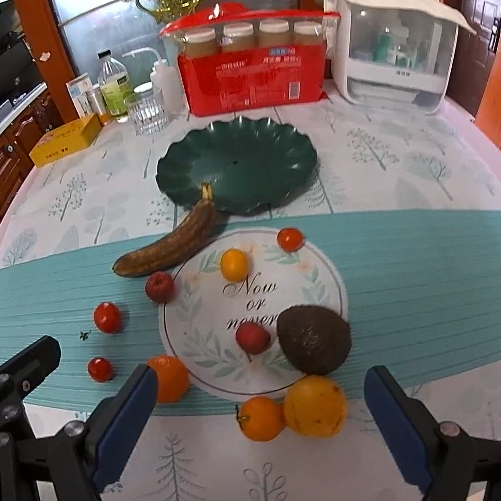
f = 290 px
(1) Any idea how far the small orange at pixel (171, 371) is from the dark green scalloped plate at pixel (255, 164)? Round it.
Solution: 13 inches
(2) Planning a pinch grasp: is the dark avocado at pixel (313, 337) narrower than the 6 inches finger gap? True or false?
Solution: True
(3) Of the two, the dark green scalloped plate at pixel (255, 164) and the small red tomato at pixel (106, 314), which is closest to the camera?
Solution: The small red tomato
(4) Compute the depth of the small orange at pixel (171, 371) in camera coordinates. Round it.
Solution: 10 inches
